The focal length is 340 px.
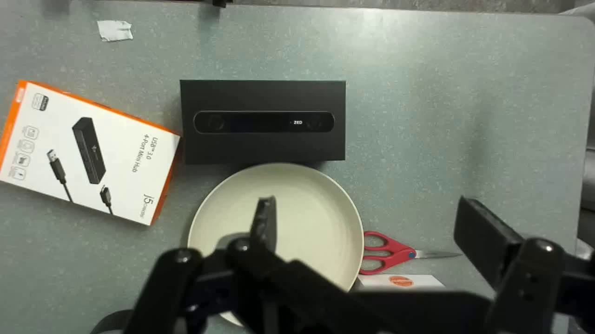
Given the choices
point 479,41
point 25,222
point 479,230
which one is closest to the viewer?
point 479,230

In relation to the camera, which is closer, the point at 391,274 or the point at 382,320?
the point at 382,320

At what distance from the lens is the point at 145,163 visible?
1.445 feet

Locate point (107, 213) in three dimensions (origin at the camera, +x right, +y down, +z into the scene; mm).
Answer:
(-242, 57, 434)

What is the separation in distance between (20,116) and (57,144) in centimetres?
5.3

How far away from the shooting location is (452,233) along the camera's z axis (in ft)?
1.839

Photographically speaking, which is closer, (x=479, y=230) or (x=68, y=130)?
(x=479, y=230)

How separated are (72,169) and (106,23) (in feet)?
0.627

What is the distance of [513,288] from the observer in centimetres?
8.7

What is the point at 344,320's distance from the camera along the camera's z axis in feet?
0.246

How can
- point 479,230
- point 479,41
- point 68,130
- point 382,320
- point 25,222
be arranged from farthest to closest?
point 479,41, point 25,222, point 68,130, point 479,230, point 382,320

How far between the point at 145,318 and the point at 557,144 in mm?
673

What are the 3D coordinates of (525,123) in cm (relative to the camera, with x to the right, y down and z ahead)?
(36.7, -7.4, 55.0)

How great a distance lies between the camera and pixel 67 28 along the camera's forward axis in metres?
0.434

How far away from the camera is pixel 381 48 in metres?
0.497

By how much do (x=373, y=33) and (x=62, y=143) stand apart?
438mm

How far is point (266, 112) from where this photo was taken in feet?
1.423

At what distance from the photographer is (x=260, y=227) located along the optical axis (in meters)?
0.130

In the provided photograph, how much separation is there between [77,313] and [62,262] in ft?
0.260

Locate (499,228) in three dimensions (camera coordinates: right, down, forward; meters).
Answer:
(0.075, 0.022, 0.127)

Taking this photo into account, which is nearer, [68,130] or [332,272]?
[68,130]

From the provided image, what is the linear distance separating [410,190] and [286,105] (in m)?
0.246

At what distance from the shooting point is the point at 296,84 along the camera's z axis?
0.433 metres
